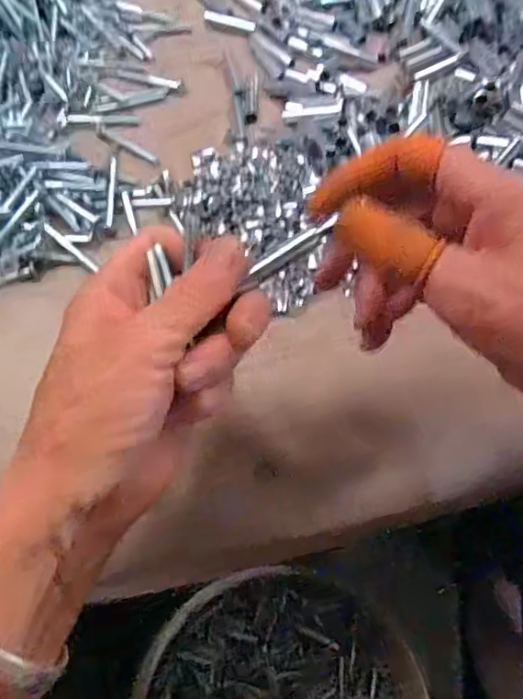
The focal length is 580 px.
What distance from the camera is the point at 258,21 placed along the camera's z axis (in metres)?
0.473

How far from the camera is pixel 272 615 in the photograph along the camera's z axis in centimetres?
55.7

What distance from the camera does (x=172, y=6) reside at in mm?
486

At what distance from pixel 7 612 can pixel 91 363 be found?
86mm

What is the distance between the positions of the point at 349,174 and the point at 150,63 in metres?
0.291

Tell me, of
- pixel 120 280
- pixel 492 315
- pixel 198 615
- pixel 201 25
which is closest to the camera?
pixel 492 315

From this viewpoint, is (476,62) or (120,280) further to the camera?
(476,62)

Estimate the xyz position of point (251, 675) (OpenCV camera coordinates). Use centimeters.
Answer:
(-0.9, 30.3, 54.1)

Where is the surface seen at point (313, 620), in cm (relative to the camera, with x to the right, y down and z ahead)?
(5.0, 26.0, 55.7)

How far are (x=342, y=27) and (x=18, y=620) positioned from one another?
46.6 centimetres

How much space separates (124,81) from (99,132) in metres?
0.055

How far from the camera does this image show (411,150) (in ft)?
0.759

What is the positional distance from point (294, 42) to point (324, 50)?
0.026 m

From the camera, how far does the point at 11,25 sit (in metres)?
0.439

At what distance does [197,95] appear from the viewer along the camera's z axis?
1.442ft

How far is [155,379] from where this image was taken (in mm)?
213

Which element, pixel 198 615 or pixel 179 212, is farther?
pixel 198 615

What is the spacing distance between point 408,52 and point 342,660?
538mm

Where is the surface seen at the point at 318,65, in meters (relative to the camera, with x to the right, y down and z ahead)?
(0.044, -0.220, 0.448)

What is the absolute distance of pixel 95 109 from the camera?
425mm

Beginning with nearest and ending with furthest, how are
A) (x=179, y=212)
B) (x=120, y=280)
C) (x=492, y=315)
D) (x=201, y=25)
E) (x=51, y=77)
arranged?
1. (x=492, y=315)
2. (x=120, y=280)
3. (x=179, y=212)
4. (x=51, y=77)
5. (x=201, y=25)

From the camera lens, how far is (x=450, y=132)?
0.408m

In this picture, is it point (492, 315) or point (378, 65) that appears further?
point (378, 65)
